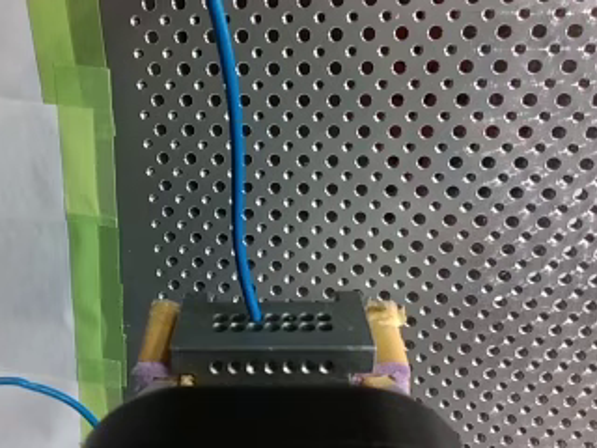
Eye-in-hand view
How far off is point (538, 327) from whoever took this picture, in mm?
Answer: 412 millimeters
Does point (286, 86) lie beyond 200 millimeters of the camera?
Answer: yes
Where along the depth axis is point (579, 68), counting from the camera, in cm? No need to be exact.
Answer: 35 centimeters
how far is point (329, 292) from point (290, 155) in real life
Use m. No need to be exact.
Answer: 0.11 meters
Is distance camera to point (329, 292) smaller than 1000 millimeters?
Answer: yes
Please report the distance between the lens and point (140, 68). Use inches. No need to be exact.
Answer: 15 inches
